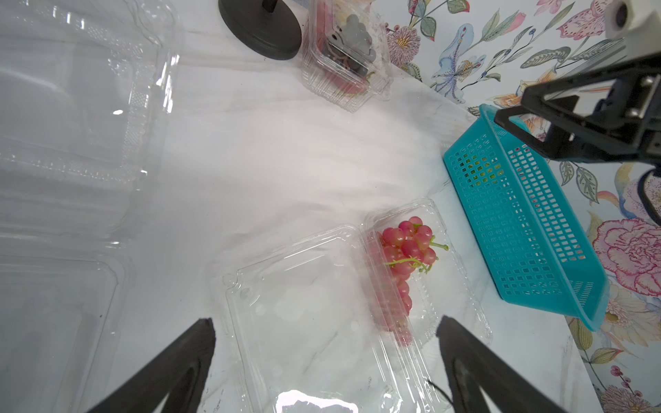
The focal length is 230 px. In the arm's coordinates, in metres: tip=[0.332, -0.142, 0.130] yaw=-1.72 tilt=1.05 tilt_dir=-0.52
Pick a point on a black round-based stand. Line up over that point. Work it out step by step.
Black round-based stand: at (262, 22)
Spot straight below the gripper: (248, 329)
Gap right in the picture ≈ -0.038 m (measured parallel to the ground, though from here the point appears right of the landing spot)
Gap up in the picture ≈ 0.325 m
Picture right, in the arm's axes = (cos(yaw), sin(yaw)) = (cos(-1.72), sin(-1.72)) = (-0.149, -0.989)
Picture up, in the arm's axes = (-sin(yaw), cos(yaw)) = (0.989, -0.149)
Move = gap right · picture right + gap up · picture up = -0.038 · (-0.149, -0.989) + 0.325 · (0.989, -0.149) = (0.327, -0.011) m
Target = tip + move = (0.332, -0.142) + (0.327, -0.011) = (0.659, -0.153) m
Length of the move = √(0.327² + (-0.011)²) = 0.327 m
Already lined up (within 0.02 m)? 0.327 ≥ 0.02, so no
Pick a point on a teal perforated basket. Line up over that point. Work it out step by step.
Teal perforated basket: at (540, 257)
Spot straight below the gripper: (248, 329)
Gap right in the picture ≈ 0.388 m
Gap up in the picture ≈ 0.086 m
Picture right, in the arm's axes = (cos(yaw), sin(yaw)) = (cos(-1.72), sin(-1.72)) = (-0.149, -0.989)
Picture up, in the arm's axes = (-sin(yaw), cos(yaw)) = (0.989, -0.149)
Move = gap right · picture right + gap up · picture up = 0.388 · (-0.149, -0.989) + 0.086 · (0.989, -0.149) = (0.027, -0.397) m
Target = tip + move = (0.332, -0.142) + (0.027, -0.397) = (0.359, -0.539) m
Length of the move = √(0.027² + (-0.397)²) = 0.398 m
Already lined up (within 0.02 m)? 0.398 ≥ 0.02, so no
